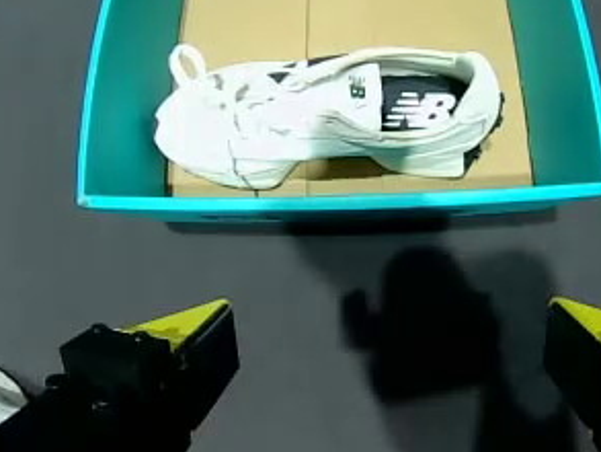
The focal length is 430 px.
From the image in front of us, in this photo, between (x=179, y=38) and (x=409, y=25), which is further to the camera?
(x=179, y=38)

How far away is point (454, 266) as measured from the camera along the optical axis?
374mm

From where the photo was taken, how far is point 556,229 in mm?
357

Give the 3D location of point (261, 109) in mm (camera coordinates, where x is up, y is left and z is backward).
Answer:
(84, 30, -312)

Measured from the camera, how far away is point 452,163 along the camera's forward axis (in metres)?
0.356

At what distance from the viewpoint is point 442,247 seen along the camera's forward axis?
0.376 m

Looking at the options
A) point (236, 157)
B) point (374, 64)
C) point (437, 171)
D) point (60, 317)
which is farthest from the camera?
point (60, 317)

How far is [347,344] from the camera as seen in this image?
1.272 ft

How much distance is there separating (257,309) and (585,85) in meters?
0.332

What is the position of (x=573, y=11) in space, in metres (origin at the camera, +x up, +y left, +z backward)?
(0.148, -0.188, -0.234)

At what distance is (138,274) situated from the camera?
1.404 feet

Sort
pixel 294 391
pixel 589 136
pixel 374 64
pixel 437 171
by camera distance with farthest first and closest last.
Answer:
pixel 294 391, pixel 437 171, pixel 374 64, pixel 589 136

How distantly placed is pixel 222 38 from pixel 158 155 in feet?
0.446

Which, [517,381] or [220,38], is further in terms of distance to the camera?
[220,38]

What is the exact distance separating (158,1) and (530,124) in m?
0.380

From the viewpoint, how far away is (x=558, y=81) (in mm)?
278

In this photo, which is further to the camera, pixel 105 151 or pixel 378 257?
pixel 378 257

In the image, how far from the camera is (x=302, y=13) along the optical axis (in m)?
0.404

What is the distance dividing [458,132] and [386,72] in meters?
0.082

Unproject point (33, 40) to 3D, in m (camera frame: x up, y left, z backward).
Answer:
(0.225, 0.381, -0.477)

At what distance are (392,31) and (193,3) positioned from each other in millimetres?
222

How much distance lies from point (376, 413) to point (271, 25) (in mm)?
391

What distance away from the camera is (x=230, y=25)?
1.366ft
